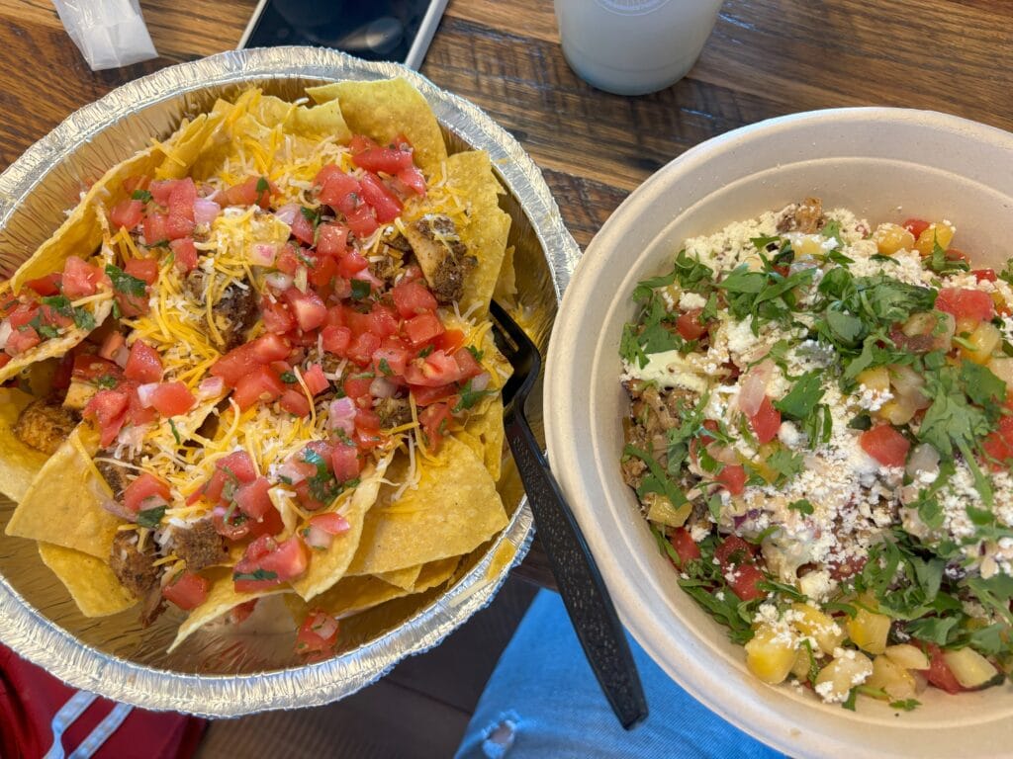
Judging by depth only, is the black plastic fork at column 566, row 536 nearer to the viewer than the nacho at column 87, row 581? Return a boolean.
True

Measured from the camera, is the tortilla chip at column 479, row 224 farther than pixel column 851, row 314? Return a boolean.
True

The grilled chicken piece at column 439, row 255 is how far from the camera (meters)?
0.341m

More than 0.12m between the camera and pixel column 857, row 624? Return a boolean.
True

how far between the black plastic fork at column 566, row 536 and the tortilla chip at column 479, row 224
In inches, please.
5.2in

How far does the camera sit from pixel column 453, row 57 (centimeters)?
41.6cm

